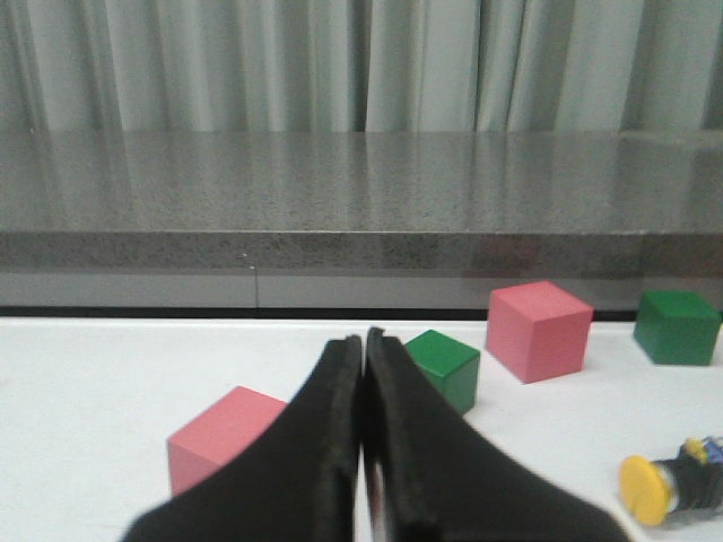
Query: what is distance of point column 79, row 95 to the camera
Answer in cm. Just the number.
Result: 113.8
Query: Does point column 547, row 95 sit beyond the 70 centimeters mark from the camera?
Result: Yes
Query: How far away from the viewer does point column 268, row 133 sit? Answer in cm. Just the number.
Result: 112.4
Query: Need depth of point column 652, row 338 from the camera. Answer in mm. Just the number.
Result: 496
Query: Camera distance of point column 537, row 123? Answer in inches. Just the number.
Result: 46.3
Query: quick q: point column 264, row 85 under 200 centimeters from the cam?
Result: Yes
